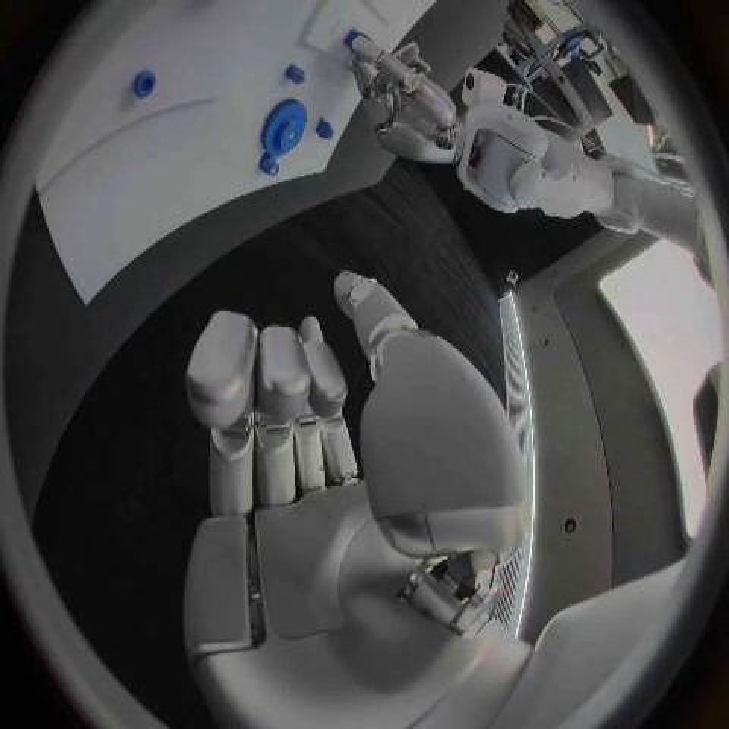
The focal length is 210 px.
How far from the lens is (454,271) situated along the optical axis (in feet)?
5.248

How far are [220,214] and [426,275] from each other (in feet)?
4.242

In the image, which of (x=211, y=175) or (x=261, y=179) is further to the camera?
(x=261, y=179)

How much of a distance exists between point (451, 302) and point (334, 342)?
3.377 ft

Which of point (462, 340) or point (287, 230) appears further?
point (462, 340)

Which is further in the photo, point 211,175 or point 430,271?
point 430,271

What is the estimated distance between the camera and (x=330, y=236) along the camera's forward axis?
35.86 inches

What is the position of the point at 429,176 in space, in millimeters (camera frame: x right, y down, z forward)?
(884, -1885, 2071)

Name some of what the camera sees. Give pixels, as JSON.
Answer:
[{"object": "disc", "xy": [283, 126]}]

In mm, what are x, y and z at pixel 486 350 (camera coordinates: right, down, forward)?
(1078, -96, 1521)

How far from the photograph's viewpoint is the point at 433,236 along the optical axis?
1583 mm

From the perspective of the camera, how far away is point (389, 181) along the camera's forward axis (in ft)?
4.823

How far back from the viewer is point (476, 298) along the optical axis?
1.710 meters

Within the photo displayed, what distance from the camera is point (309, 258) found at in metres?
0.813

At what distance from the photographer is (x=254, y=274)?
0.669m

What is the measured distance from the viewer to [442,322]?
1.223m

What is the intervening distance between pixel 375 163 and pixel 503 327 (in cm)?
216.3

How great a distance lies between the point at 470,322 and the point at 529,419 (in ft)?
2.558
